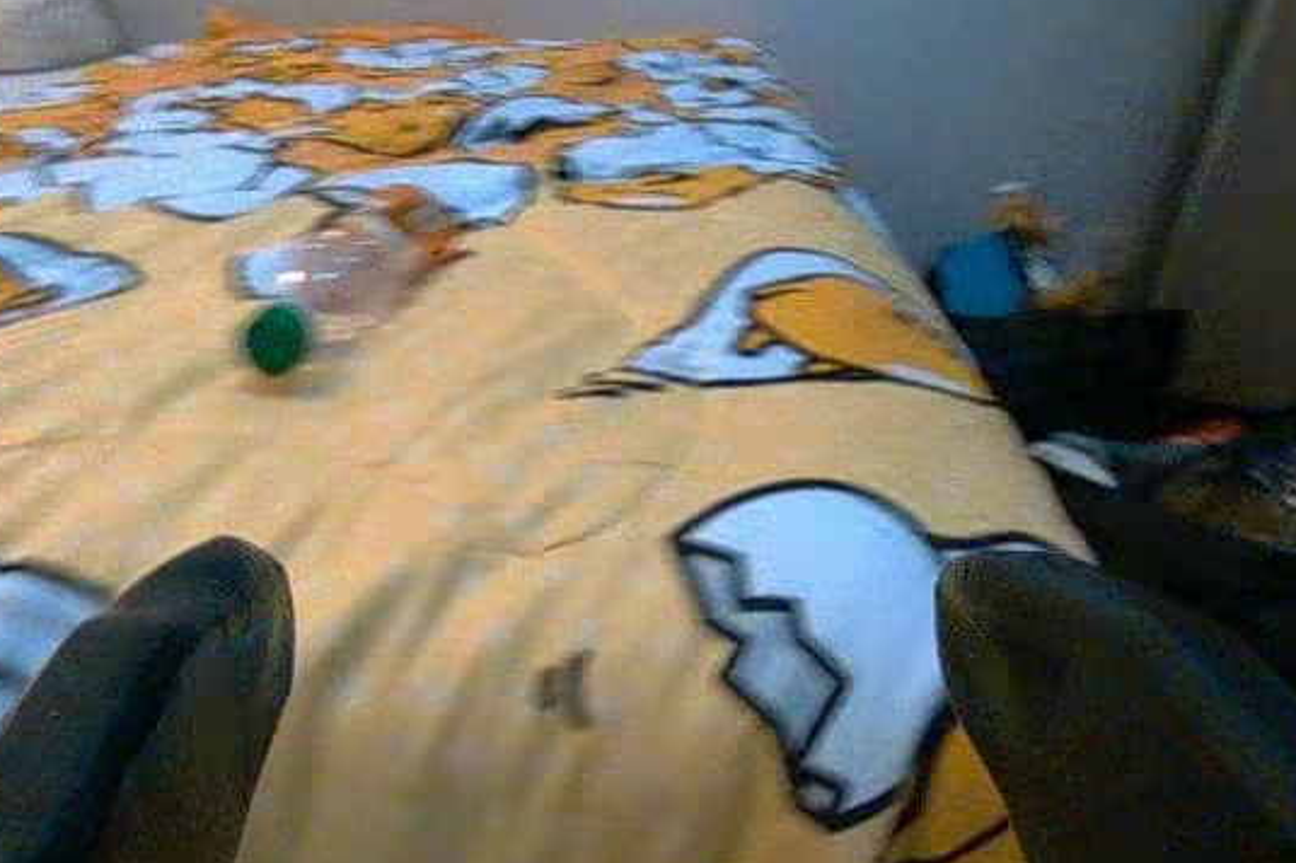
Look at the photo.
The bottle lies at roughly 46 cm from the camera.
In reality, the green cap is 3 cm wide.
The yellow blanket appears at a camera distance of 35 cm.
